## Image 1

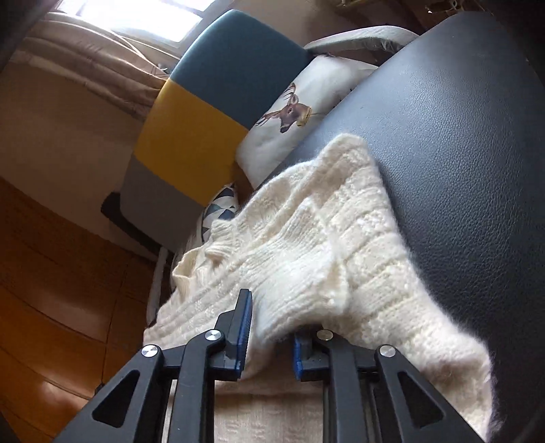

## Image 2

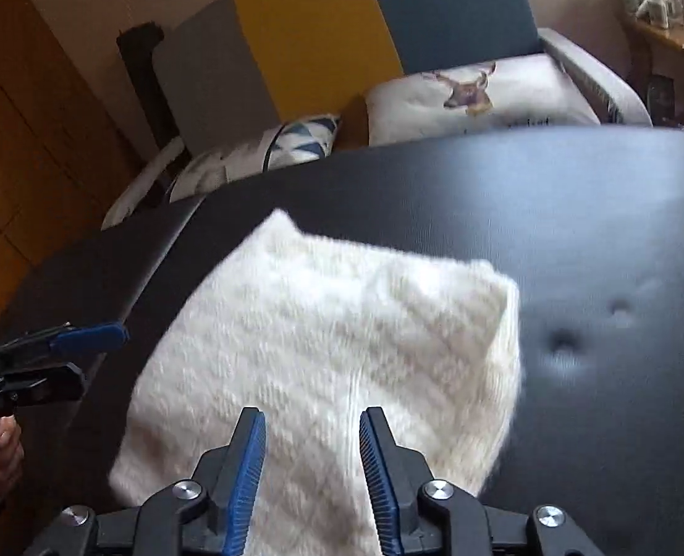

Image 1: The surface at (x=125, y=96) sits 0.620 m from the camera.
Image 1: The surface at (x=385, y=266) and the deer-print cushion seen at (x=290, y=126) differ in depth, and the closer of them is the surface at (x=385, y=266).
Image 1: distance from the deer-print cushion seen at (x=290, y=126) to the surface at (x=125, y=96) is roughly 0.788 m
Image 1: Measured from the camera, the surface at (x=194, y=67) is 0.538 m away.
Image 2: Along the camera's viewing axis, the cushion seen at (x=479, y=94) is 0.696 m out.
